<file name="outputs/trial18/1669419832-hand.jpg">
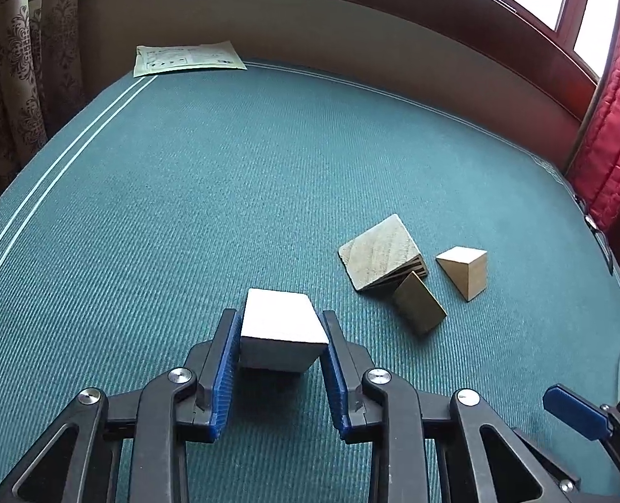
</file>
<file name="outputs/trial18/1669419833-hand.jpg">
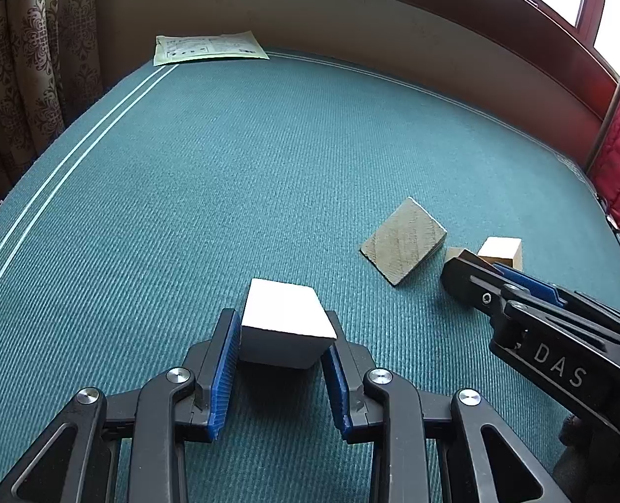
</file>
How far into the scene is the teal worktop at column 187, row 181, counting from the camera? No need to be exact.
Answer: 17 centimeters
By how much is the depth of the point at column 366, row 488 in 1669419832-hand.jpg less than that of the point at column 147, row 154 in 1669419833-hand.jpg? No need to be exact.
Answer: 8 centimeters
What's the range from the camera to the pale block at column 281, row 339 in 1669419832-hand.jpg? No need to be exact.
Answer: 10 centimeters
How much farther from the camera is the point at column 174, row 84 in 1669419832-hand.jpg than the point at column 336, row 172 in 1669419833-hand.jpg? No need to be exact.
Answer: 7 centimeters
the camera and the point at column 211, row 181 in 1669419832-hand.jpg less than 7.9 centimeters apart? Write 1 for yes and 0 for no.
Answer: 0
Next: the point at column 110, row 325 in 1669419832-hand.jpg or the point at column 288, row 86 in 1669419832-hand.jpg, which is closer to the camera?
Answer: The point at column 110, row 325 in 1669419832-hand.jpg
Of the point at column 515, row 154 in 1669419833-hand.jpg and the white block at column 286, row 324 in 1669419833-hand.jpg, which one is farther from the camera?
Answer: The point at column 515, row 154 in 1669419833-hand.jpg
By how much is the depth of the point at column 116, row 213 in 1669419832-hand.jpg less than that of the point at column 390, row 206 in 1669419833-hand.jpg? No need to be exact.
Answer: 4 centimeters
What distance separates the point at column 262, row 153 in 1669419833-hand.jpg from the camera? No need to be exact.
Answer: 21 centimeters
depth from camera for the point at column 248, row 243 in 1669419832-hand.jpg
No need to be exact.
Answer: 17 centimeters
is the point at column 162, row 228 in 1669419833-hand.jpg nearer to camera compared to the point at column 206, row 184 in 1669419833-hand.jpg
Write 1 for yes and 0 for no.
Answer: 1
